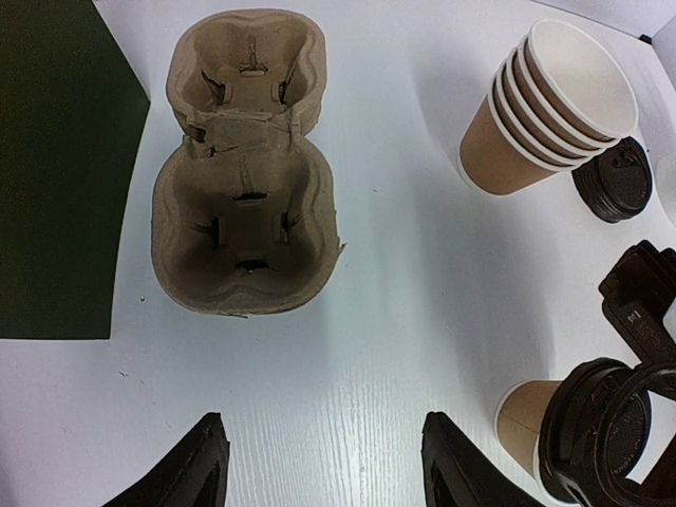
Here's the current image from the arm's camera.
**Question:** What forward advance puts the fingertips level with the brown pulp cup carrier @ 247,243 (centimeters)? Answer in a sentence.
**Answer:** In the gripper's forward direction, the gap from the tips to the brown pulp cup carrier @ 247,243 measures 14.7 centimeters.

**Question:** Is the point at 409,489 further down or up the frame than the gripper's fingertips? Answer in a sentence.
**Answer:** In the frame, the point at 409,489 appears further down.

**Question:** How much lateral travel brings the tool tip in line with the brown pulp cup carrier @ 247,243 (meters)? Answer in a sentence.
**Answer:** To be in line with the brown pulp cup carrier @ 247,243, the fingertips should slide 0.052 meters to the left.

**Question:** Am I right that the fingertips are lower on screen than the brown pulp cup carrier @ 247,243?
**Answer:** Yes.

